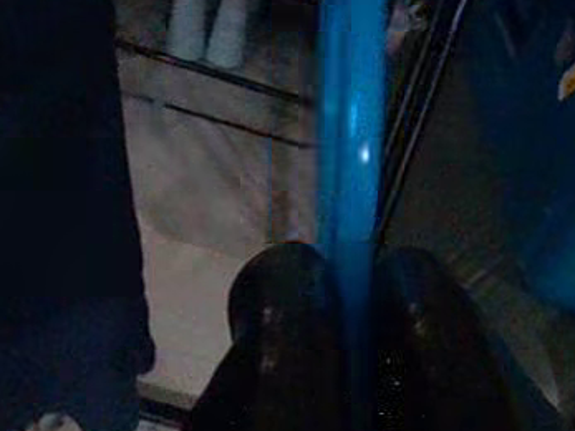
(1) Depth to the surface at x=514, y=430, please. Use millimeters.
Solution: 61
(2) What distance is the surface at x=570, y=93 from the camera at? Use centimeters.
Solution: 52.1
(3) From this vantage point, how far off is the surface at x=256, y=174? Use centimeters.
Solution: 117.0
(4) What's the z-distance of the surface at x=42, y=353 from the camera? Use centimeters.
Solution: 33.3
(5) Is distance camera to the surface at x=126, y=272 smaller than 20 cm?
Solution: No.
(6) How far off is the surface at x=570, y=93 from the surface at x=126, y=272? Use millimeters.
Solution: 365
